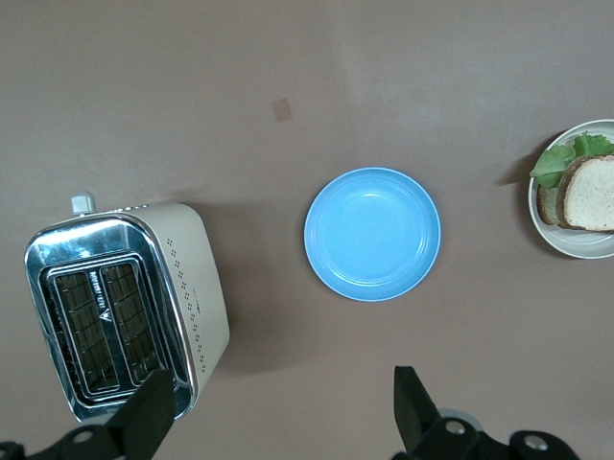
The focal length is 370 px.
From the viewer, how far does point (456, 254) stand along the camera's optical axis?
1.872 feet

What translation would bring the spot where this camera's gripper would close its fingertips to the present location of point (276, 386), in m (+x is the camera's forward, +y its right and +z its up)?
(0.444, -0.044, -0.188)

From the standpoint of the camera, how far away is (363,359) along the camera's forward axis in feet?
1.962

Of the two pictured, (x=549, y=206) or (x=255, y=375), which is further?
(x=255, y=375)

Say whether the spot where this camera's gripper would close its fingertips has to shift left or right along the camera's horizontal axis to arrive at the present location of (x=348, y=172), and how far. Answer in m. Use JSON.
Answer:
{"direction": "right", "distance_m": 0.068}

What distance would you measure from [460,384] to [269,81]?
1.839 ft

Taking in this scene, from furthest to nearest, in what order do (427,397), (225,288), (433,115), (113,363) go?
(225,288) > (433,115) > (113,363) > (427,397)

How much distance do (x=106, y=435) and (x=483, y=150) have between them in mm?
572

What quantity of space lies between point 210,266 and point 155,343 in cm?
15.0

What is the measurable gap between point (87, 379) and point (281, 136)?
1.294ft

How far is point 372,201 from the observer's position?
55.2cm

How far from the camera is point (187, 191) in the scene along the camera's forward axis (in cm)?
56.3

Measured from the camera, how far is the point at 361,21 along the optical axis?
1.718 ft

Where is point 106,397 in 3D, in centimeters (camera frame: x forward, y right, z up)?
(41.3, -22.8, -18.3)

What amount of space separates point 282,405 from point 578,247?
52.3cm

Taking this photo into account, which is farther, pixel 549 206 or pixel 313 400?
pixel 313 400

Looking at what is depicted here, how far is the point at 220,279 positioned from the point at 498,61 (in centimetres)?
52.2

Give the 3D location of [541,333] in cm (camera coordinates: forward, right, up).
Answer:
(58.6, 36.8, -15.8)

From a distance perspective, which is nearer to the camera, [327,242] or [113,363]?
[113,363]

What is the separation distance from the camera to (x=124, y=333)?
412 millimetres

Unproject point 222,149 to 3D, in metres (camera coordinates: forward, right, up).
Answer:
(0.553, -0.131, 0.127)

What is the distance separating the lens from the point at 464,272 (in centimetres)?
57.4

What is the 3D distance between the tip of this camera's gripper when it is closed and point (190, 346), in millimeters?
292

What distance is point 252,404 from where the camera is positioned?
0.614m

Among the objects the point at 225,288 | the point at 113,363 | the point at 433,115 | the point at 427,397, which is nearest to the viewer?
the point at 427,397

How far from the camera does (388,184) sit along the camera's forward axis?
0.544 metres

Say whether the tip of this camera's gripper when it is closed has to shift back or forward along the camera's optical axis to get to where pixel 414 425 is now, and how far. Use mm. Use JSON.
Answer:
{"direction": "back", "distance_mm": 46}
